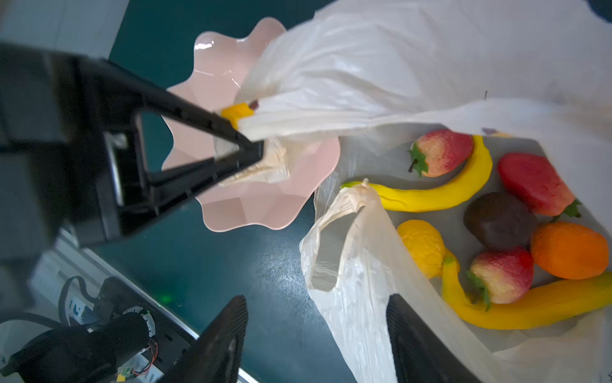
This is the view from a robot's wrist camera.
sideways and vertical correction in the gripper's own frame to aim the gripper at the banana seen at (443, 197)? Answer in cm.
16.6 right, 4.3 down
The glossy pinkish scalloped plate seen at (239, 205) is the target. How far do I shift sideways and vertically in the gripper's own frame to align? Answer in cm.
10.4 left, 6.7 down
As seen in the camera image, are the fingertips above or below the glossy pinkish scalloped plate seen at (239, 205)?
below
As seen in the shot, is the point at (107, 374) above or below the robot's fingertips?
below
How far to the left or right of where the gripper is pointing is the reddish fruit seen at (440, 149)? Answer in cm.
15.8 right
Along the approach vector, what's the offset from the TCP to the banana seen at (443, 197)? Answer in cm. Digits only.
18.0
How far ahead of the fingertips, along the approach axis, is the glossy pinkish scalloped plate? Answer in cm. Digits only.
20.0
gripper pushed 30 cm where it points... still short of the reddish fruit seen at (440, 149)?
nope
